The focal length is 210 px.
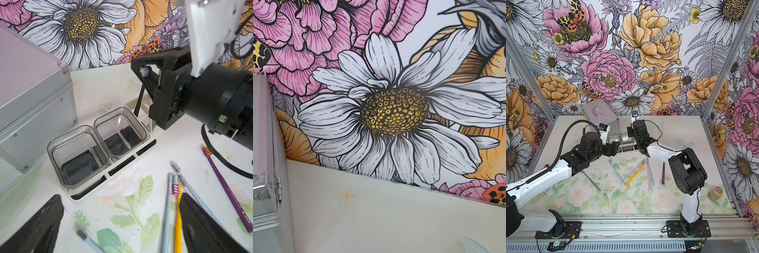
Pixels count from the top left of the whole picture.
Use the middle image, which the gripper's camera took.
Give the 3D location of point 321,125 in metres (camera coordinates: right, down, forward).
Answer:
(-0.108, 0.000, 0.381)

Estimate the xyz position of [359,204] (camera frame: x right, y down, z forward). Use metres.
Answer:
(-0.034, 0.124, 0.346)

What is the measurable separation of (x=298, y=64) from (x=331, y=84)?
5.7 cm

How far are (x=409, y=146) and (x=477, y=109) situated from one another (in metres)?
0.112

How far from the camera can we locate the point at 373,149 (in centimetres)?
38.9

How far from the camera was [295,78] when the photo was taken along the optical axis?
1.124ft

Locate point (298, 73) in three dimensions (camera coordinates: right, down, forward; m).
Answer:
(-0.129, -0.077, 0.337)

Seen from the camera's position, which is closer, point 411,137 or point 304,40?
point 304,40

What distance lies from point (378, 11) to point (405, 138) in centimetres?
17.7

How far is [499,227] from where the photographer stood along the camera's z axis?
34.6 cm

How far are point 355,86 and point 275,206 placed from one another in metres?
0.206

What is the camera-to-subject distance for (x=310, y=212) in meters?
0.321

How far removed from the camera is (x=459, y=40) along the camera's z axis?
0.932 feet

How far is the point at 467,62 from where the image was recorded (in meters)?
0.294

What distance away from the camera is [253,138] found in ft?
0.657

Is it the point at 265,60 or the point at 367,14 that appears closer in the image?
the point at 367,14

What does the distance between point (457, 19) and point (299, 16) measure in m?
0.198

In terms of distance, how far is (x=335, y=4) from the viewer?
28.4 centimetres

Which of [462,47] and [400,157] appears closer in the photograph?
[462,47]

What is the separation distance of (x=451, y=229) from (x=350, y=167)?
20.8 centimetres

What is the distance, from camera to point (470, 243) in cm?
31.6

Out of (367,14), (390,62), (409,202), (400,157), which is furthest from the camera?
(400,157)

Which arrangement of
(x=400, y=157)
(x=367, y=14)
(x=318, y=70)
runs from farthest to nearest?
1. (x=400, y=157)
2. (x=318, y=70)
3. (x=367, y=14)
